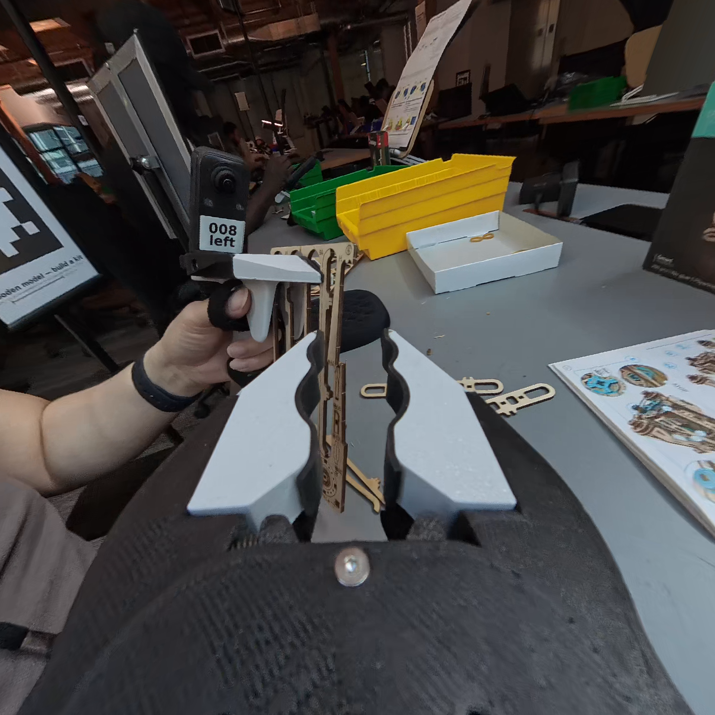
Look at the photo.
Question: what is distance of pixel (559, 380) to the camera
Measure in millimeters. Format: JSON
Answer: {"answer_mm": 263}

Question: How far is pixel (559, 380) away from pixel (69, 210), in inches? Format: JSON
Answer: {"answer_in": 51.9}

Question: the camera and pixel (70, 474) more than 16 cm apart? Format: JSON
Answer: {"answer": true}

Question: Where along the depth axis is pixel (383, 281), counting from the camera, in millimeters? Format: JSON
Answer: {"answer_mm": 486}

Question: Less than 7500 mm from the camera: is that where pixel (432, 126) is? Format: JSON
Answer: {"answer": true}

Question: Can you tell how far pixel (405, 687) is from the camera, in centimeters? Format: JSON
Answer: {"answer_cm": 3.9}

